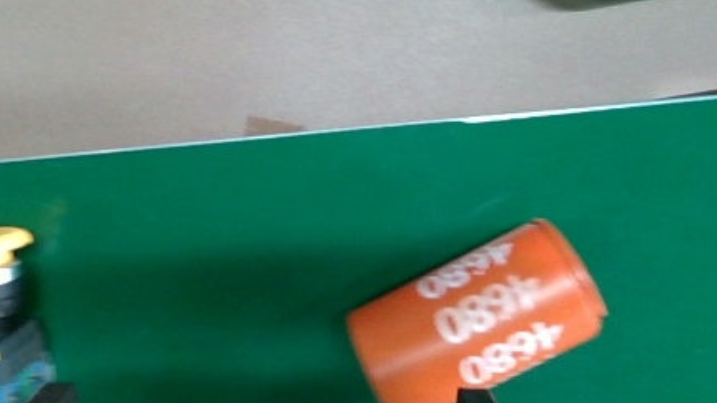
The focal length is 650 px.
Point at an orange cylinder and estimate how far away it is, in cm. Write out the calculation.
Pixel: (516, 302)
Edge pixels: (368, 376), (584, 268)
Size in pixels = sqrt((584 - 368)^2 + (376 - 268)^2) = 241 px
Real size: about 8.4 cm
Distance = focal length * real size / size in pixels = 650 * 8.4 / 241 = 22.7 cm
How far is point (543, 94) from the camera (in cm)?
31.5
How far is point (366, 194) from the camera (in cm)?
24.7
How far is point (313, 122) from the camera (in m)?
0.320
